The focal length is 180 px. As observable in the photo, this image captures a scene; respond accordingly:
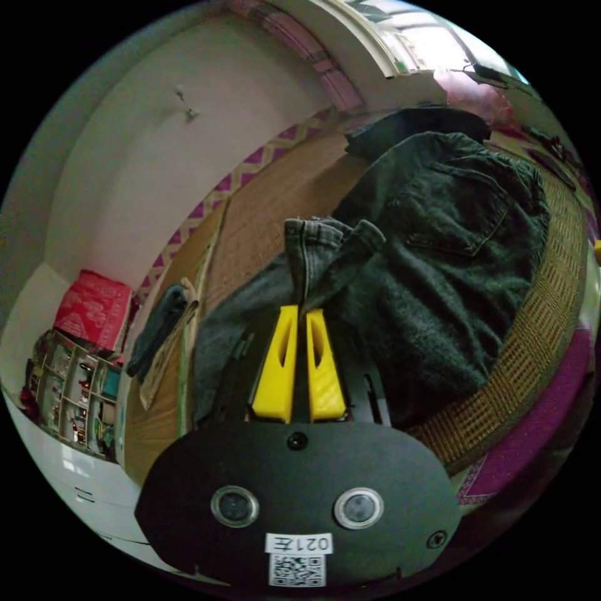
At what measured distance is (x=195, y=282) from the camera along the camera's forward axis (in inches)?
26.87

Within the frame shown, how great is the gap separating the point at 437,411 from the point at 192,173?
230.9 cm

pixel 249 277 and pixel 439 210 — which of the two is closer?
pixel 439 210

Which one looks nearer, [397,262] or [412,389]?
[412,389]

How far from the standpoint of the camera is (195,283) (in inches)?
26.69

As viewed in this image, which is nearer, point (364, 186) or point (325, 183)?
point (364, 186)

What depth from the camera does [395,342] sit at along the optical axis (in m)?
0.166

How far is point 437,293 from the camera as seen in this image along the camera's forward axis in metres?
0.166

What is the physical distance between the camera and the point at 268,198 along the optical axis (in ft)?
2.431

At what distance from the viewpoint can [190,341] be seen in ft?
1.585

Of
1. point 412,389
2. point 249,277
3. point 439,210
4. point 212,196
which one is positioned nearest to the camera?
point 412,389

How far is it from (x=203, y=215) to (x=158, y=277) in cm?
107.2

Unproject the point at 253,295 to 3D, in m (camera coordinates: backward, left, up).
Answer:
(-0.370, 0.109, 0.026)

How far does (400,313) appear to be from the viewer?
0.581 feet

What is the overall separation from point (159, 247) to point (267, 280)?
2.265 metres

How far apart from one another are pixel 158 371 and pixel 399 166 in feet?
2.998

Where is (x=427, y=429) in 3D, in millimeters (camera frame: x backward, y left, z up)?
(-129, -127, -124)

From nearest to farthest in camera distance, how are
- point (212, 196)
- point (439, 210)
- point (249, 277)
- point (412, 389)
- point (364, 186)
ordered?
point (412, 389) → point (439, 210) → point (364, 186) → point (249, 277) → point (212, 196)

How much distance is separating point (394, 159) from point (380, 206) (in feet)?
0.396

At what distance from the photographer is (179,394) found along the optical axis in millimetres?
378

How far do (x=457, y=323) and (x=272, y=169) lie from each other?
1.582 meters

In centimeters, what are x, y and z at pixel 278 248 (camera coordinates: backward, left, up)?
(-43.6, 6.7, 15.1)

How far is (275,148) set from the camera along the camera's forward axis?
4.567 ft
